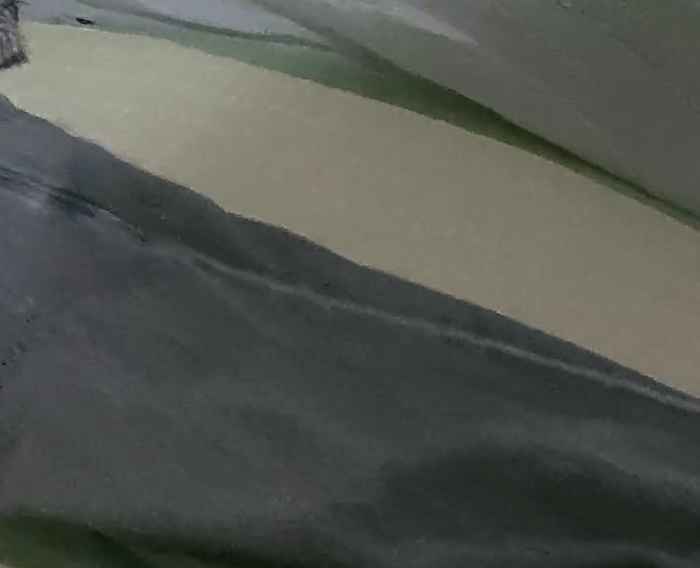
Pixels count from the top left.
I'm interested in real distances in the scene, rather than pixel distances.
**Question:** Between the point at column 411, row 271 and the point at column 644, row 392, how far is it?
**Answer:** Roughly 0.141 metres.

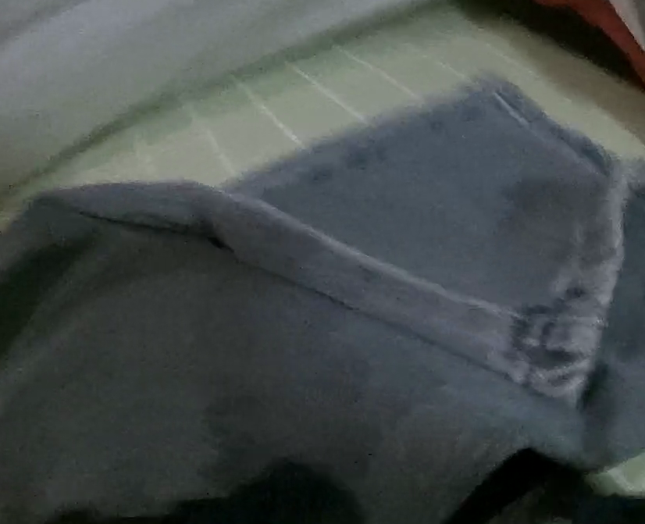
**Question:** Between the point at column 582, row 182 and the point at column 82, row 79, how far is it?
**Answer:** Roughly 0.267 metres.

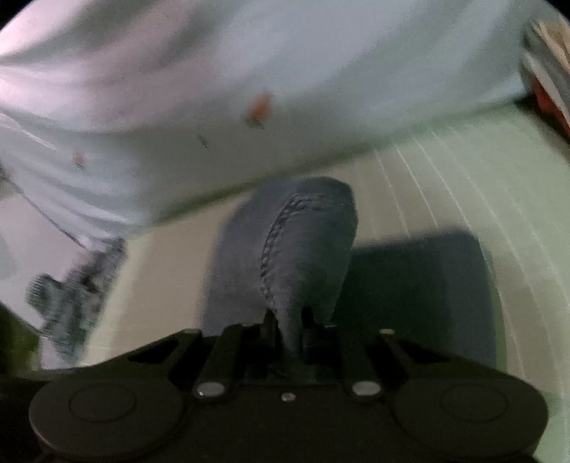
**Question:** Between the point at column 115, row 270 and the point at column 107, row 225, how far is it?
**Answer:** Roughly 0.186 metres.

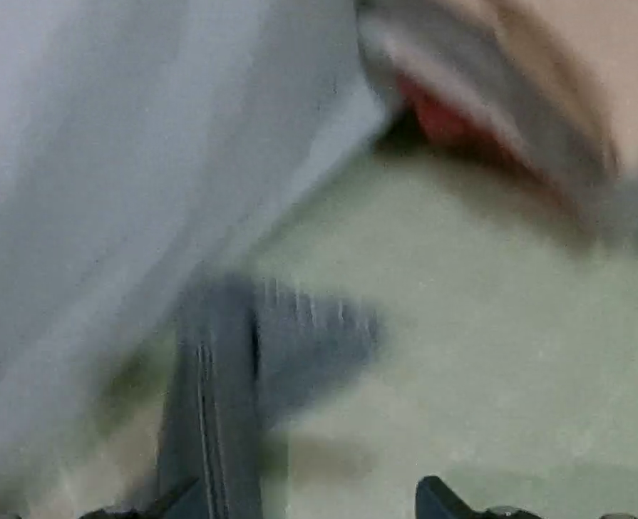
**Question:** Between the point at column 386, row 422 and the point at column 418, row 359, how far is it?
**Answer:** Roughly 0.044 metres.

